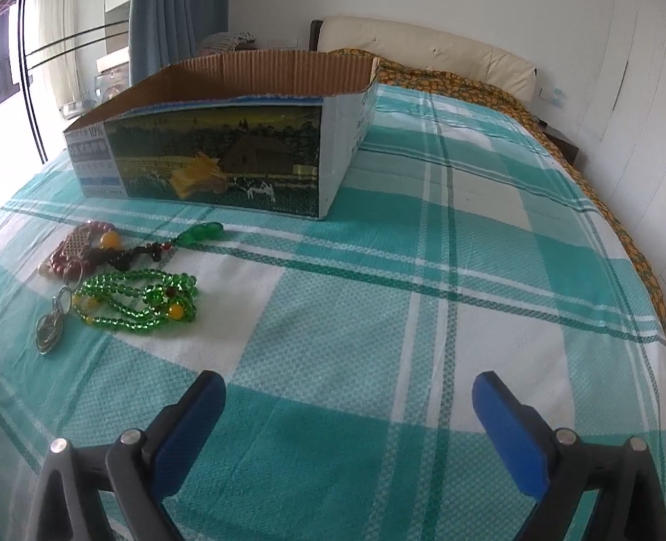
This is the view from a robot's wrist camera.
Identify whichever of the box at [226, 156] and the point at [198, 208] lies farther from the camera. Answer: The point at [198, 208]
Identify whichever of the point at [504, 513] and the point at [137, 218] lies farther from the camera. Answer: The point at [137, 218]
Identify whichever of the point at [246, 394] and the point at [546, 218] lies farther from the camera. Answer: The point at [546, 218]
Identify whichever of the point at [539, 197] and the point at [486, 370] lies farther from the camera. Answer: The point at [539, 197]
